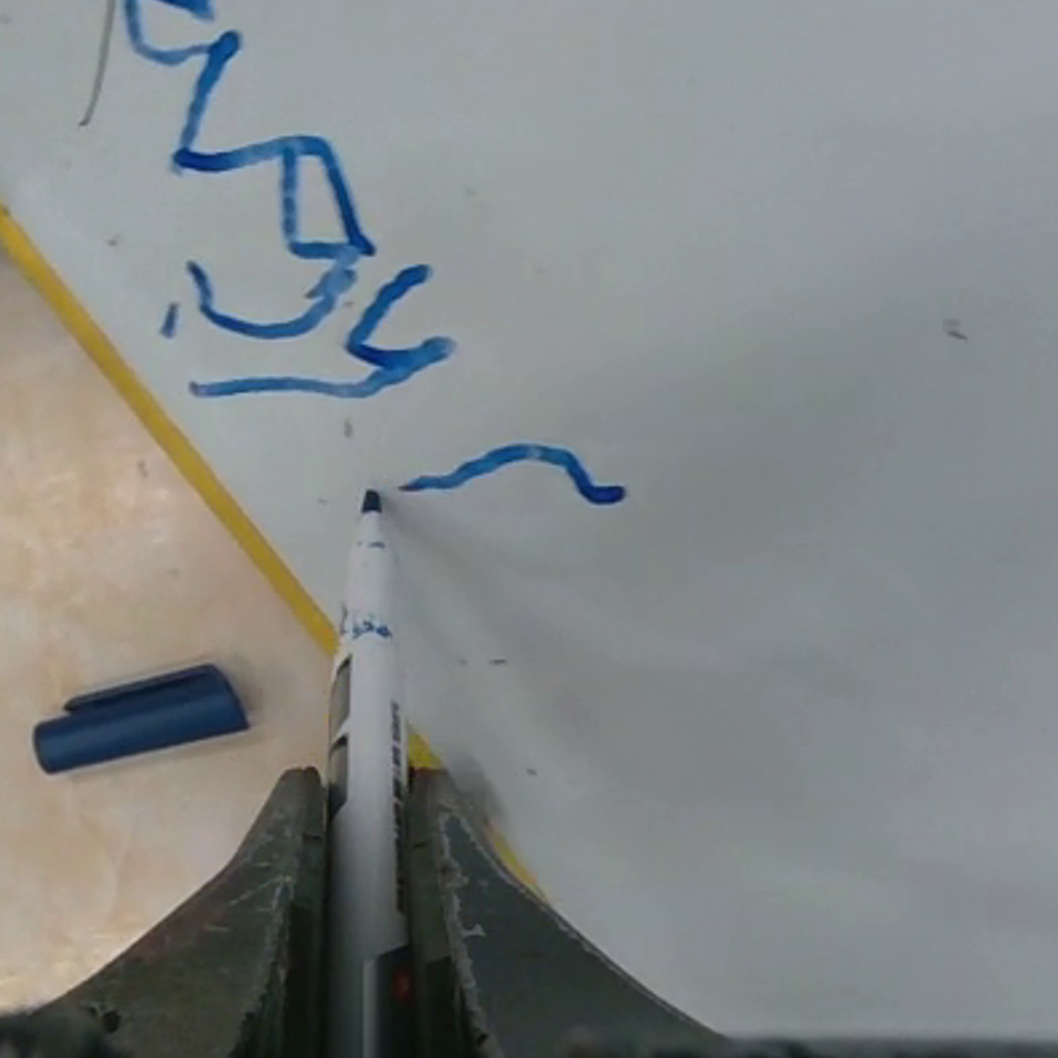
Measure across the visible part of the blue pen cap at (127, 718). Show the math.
Physical size ~ 4.1 cm
Opposite edges: (32, 741), (235, 694)
Apparent size = sqrt((235 - 32)**2 + (741 - 694)**2) = 208 px
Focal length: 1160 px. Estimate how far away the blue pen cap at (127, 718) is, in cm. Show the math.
Distance from the camera = focal length * physical size / apparent size = 1160 * 4.1 / 208 = 22.9 cm
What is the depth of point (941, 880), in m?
0.17
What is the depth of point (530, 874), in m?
0.22
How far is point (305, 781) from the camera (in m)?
0.13
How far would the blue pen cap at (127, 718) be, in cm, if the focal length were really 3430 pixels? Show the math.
Distance from the camera = focal length * physical size / apparent size = 3430 * 4.1 / 208 = 67.6 cm
